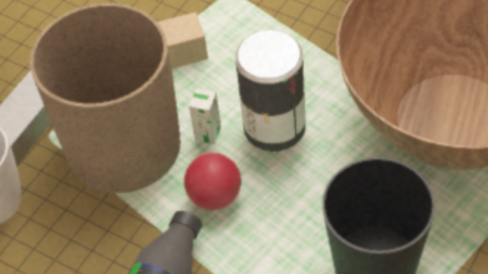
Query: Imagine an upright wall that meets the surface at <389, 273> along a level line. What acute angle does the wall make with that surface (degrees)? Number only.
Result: 6
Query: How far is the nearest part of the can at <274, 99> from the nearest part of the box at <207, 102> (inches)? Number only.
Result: 1
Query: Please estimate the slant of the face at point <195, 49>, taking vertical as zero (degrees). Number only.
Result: 0
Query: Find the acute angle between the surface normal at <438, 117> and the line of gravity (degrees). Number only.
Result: 0
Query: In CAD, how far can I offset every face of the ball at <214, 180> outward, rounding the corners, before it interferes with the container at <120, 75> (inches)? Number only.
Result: 1
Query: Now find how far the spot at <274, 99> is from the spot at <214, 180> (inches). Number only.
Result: 4
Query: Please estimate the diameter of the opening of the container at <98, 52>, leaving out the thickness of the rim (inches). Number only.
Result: 5
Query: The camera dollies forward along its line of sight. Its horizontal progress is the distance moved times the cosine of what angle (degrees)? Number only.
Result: 54
